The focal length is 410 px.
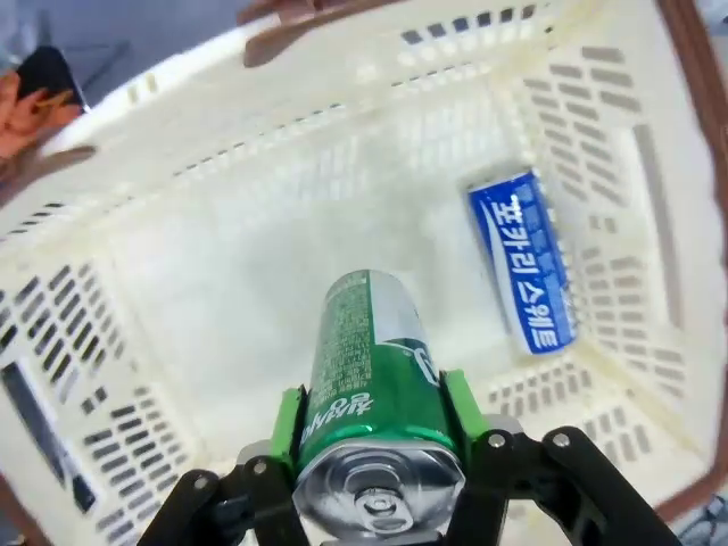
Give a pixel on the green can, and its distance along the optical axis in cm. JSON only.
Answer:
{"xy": [367, 370], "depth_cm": 12.5}

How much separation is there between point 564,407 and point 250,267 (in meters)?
0.26

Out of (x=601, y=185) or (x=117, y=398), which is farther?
(x=117, y=398)

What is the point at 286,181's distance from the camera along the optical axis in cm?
30.2

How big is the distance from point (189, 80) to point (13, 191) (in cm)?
8.7

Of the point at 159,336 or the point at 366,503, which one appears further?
the point at 159,336

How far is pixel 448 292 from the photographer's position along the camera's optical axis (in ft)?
1.04

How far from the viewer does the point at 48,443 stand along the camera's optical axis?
0.625 feet

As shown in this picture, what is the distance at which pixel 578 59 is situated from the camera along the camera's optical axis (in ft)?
0.56

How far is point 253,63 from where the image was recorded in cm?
11.8

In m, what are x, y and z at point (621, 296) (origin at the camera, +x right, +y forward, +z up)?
(0.156, 0.218, -0.010)

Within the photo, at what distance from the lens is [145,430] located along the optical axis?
28.9 cm

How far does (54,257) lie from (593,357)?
0.42 m

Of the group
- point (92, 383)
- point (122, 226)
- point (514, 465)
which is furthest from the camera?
point (122, 226)

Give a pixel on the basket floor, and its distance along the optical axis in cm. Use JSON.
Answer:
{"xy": [226, 273], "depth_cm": 31.9}

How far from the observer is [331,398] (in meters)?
0.12

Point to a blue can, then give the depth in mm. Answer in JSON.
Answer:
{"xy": [521, 261], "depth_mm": 265}

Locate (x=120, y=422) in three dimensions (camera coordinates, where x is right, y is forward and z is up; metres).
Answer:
(-0.188, 0.265, -0.110)

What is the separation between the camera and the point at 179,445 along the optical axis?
1.072 feet

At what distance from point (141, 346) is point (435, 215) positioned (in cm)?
27.3
